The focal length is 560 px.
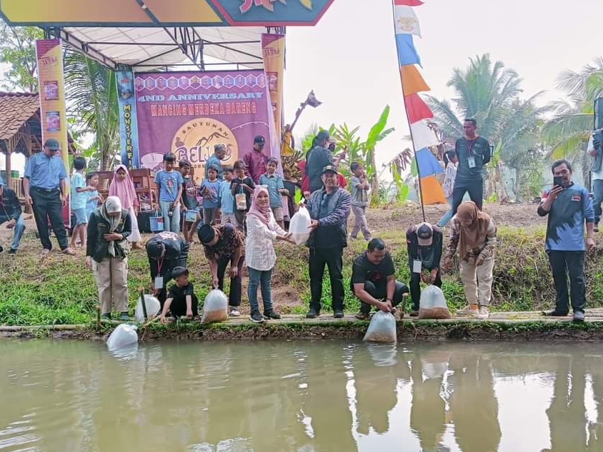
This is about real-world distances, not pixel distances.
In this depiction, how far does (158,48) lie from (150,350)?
332 inches

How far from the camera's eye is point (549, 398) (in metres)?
4.07

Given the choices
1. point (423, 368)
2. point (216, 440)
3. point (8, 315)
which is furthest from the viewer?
point (8, 315)

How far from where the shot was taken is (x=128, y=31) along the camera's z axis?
11320 millimetres

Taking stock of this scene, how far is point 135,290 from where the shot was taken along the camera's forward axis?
27.3ft

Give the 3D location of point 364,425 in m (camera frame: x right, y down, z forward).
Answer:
(0.42, 1.31, 3.66)

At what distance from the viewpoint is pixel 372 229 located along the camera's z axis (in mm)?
10626

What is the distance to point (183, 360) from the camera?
217 inches

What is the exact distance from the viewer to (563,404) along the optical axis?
12.8ft

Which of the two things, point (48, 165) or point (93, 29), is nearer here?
point (48, 165)

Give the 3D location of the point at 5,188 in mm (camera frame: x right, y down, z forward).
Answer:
(-5005, -641, 9578)

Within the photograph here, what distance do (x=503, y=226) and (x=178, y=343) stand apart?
6.29 m

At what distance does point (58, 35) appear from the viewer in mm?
10859

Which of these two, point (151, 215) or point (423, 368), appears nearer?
point (423, 368)

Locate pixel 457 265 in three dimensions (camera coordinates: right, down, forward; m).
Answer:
(2.33, 0.60, 8.22)

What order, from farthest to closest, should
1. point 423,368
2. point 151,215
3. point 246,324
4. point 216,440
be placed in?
point 151,215 → point 246,324 → point 423,368 → point 216,440

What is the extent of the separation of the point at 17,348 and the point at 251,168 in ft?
15.7

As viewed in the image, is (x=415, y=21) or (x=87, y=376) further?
(x=415, y=21)

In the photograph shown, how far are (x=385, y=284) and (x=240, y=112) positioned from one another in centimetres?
706

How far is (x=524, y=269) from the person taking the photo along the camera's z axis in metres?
7.84

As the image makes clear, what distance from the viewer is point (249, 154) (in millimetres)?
9928

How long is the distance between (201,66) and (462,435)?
11524 millimetres

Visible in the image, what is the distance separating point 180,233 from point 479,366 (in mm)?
6172
